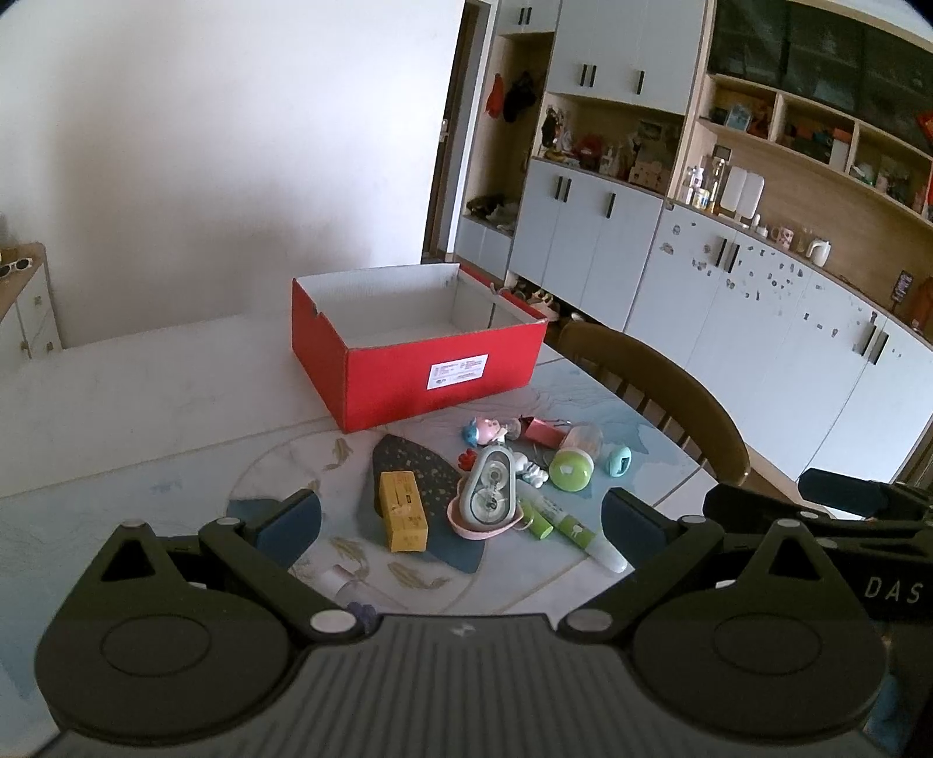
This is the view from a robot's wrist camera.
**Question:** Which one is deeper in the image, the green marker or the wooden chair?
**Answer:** The wooden chair.

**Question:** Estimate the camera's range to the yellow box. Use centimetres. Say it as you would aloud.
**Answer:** Thirty-six centimetres.

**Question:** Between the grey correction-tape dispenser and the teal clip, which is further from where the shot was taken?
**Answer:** The teal clip.

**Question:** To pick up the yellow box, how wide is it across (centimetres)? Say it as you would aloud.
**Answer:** Four centimetres.

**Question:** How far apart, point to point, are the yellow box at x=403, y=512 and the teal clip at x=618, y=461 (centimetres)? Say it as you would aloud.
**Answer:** Twenty-six centimetres.

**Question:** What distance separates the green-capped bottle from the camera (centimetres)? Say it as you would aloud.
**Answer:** Forty-four centimetres.

